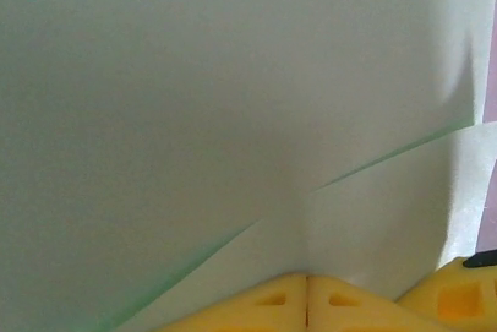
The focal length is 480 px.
Operator: How far must I translate sideways so my jaws align with the paper at [184, 27]?
Robot: 0.016 m to the left
Operator: What distance separates the paper at [184, 27] from the camera?
Robot: 0.063 m
